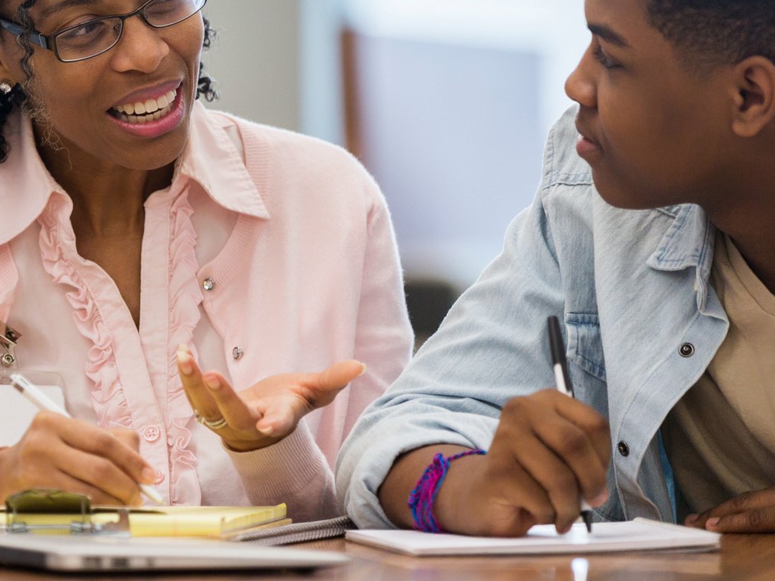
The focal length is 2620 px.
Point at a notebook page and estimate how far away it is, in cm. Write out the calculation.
Location: (550, 539)
Opposite edges: (352, 539), (717, 539)
Size in the image = 717 − 352 = 365 px
Physical size ≈ 23.5 cm
Depth = focal length × physical size / size in the image = 2620 × 23.5 / 365 = 168.7 cm
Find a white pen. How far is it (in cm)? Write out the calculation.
Location: (61, 412)
Opposite edges: (11, 375), (169, 504)
Size in the image = √((169 − 11)² + (504 − 375)²) = 204 px
Physical size ≈ 15.0 cm
Depth = focal length × physical size / size in the image = 2620 × 15.0 / 204 = 192.6 cm
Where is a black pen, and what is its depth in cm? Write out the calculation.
Location: (565, 385)
Opposite edges: (552, 318), (589, 530)
Size in the image = √((589 − 552)² + (530 − 318)²) = 215 px
Physical size ≈ 15.4 cm
Depth = focal length × physical size / size in the image = 2620 × 15.4 / 215 = 187.7 cm
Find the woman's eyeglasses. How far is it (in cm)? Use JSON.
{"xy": [116, 24], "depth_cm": 221.8}
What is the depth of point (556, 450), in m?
1.713
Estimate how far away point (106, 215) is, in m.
2.322
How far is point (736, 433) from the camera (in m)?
1.931
